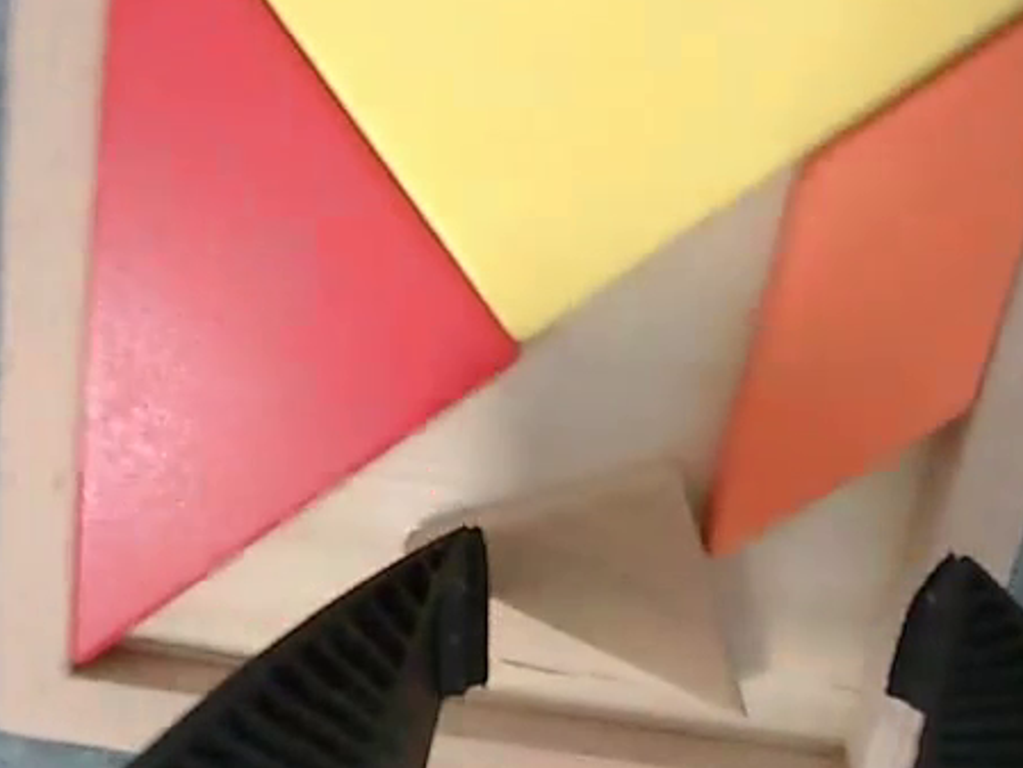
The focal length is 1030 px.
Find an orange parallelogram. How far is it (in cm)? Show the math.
Position in the image: (901, 263)
Edges: (781, 223), (1008, 299)
Apparent size = √((1008 - 781)² + (299 - 223)²) = 239 px
True size ≈ 2.8 cm
Depth = focal length · true size / apparent size = 1030 · 2.8 / 239 = 12.1 cm
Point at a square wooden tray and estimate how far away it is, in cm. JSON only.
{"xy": [37, 308], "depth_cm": 12.1}
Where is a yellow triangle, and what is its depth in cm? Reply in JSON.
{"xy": [582, 58], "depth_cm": 11.3}
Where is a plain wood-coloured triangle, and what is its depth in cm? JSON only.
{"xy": [616, 582], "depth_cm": 13.5}
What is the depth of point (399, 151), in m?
0.116
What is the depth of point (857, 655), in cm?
13.9
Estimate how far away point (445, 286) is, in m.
0.119
